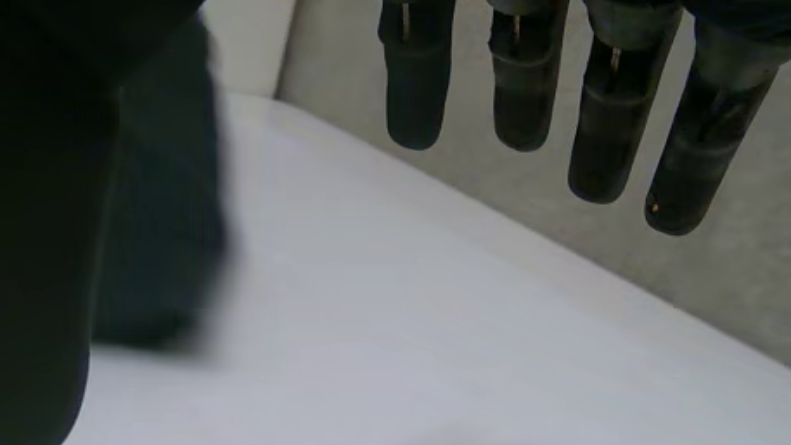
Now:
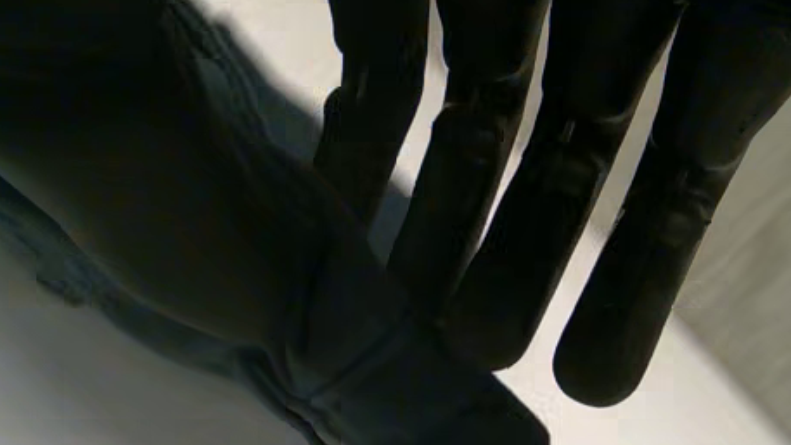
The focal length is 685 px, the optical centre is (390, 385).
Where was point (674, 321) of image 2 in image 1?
[640, 287]
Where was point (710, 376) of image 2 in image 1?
[697, 326]
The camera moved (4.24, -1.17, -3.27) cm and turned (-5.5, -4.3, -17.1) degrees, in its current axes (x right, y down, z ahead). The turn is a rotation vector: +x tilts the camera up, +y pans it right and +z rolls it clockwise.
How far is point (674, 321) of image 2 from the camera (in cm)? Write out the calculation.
Same point in image 1: (640, 287)
Lens distortion: small
Without the rotation = (640, 287) rotated by (5.5, 4.3, 17.1) degrees = (732, 305)
Disparity in x = 732 - 674 = 58 px
Pixels from centre = 732 - 390 = 342 px
Depth = (focal length * move right - pixels from centre * move ahead) / disparity = (685 * 4.24 - 342 * (-3.27)) / 58 = (2904.4 - (-1118.34)) / 58 = 4022.74 / 58 = 69.4 cm
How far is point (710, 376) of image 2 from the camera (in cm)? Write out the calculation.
Same point in image 1: (697, 326)
Lens distortion: small
Without the rotation = (697, 326) rotated by (5.5, 4.3, 17.1) degrees = (777, 362)
Disparity in x = 777 - 710 = 67 px
Pixels from centre = 777 - 390 = 387 px
Depth = (focal length * move right - pixels from centre * move ahead) / disparity = (685 * 4.24 - 387 * (-3.27)) / 67 = (2904.4 - (-1265.49)) / 67 = 4169.89 / 67 = 62.2 cm
